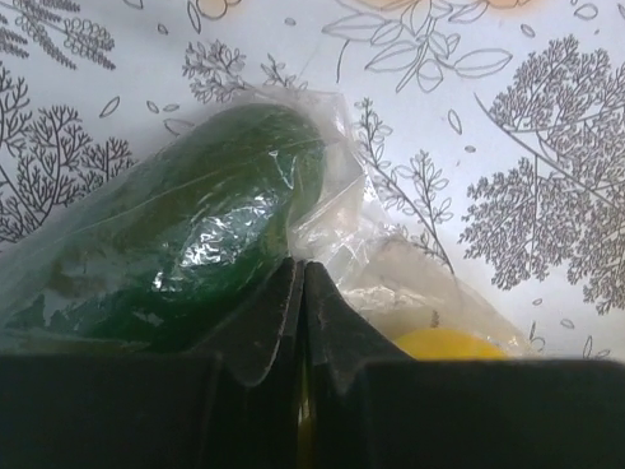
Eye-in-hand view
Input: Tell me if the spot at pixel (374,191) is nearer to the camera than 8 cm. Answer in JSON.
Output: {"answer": false}
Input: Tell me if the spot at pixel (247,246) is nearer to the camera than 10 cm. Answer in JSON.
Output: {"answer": false}
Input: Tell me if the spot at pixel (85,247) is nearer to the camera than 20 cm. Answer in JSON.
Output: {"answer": true}
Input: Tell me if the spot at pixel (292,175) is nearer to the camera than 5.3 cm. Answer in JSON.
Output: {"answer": false}
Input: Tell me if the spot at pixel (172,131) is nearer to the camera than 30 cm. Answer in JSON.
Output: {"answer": true}
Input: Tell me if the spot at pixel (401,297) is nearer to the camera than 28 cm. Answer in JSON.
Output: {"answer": true}
